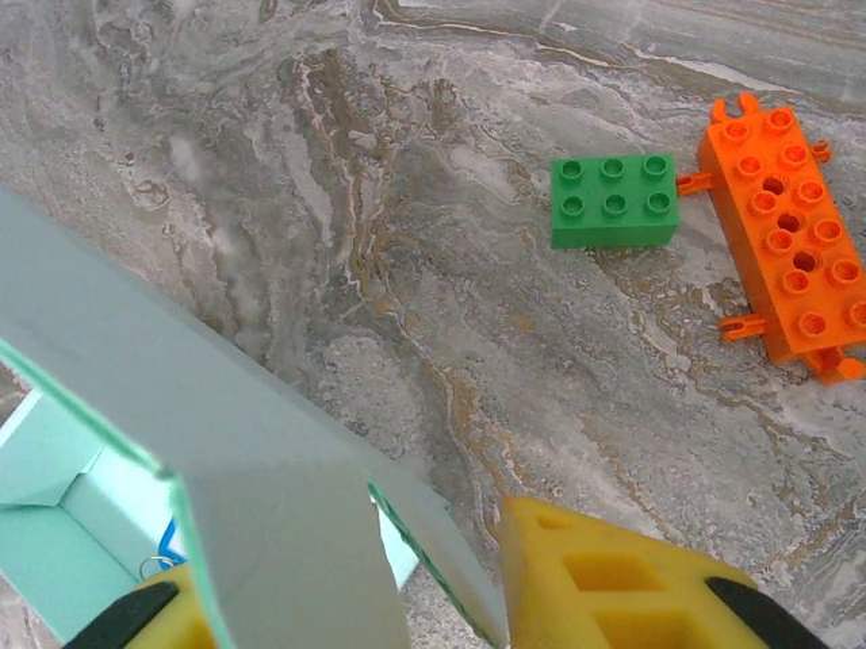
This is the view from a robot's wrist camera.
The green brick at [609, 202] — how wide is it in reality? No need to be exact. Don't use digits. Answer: five centimetres
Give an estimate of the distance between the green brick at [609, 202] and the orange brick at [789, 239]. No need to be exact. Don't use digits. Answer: six centimetres
